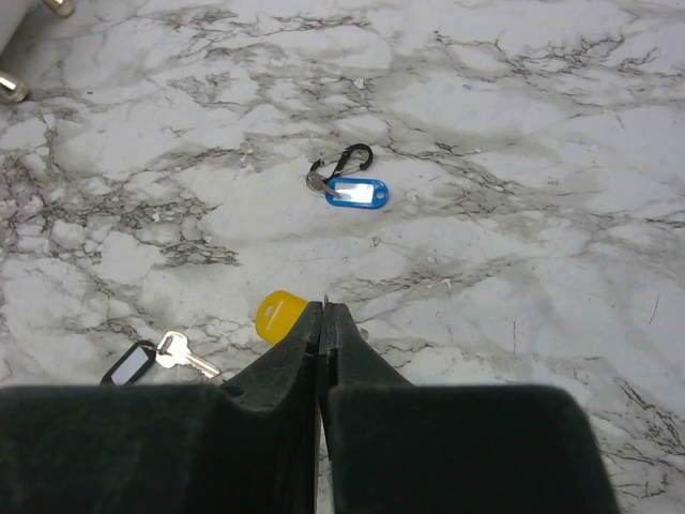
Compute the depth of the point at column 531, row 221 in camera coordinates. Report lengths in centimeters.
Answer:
28.5 cm
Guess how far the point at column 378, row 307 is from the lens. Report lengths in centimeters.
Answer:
28.2 cm
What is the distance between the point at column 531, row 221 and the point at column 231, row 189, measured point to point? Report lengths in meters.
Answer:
0.229 m
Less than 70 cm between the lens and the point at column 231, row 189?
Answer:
Yes
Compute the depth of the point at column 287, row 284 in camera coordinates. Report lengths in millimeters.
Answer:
301 mm
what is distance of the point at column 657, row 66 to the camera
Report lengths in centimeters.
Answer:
31.4 cm
